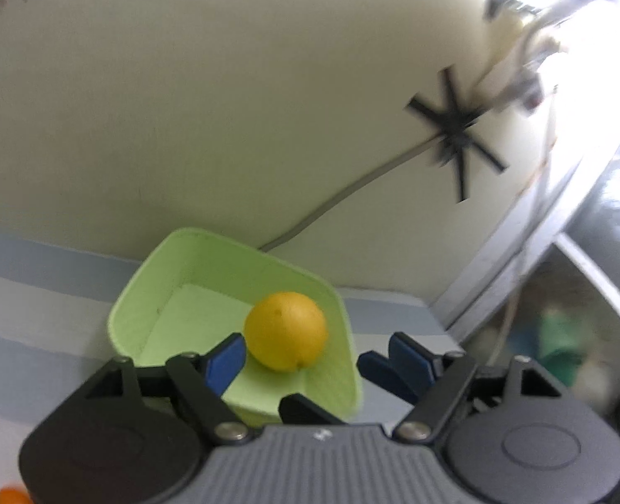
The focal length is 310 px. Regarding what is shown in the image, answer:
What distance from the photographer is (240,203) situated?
29.5 centimetres

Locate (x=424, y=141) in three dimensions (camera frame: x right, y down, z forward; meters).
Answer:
(0.131, -0.129, 0.324)

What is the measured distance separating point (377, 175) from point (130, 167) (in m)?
0.253

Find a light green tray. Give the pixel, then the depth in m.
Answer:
[149, 297], 0.213 m

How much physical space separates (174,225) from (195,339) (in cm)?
11.2

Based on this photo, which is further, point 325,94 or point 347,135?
point 347,135

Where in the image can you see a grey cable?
(349, 193)

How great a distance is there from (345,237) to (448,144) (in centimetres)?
17.3

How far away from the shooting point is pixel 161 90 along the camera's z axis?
19.9cm

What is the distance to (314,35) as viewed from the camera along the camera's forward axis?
211mm

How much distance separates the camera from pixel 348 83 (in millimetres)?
252

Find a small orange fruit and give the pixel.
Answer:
[12,503]

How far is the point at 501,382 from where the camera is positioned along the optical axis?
7.8cm

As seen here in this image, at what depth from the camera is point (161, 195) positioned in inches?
10.08

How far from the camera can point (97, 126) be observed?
19.2cm

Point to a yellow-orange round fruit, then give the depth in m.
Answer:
(286, 330), 0.222 m

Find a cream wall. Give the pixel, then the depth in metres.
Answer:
(232, 106), 0.231 metres

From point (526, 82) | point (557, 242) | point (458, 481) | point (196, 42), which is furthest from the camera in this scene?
point (557, 242)

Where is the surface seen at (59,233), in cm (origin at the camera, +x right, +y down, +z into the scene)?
(-24.1, -2.1, 22.5)

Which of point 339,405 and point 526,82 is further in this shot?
point 526,82

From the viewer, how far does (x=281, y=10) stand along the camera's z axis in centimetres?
18.8

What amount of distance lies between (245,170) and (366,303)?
0.249m
